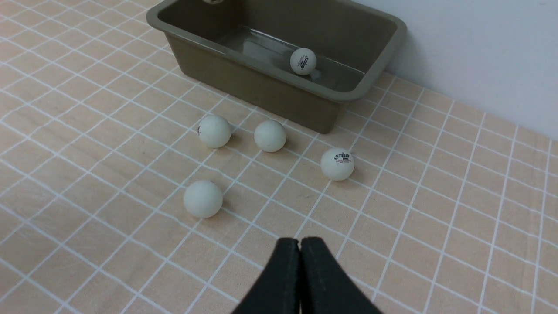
The matte white plastic ball located at column 202, row 194 is approximately 1.5 inches in width.
Relative to the camera, the matte white plastic ball located at column 202, row 194 sits at a depth of 15.8 inches.
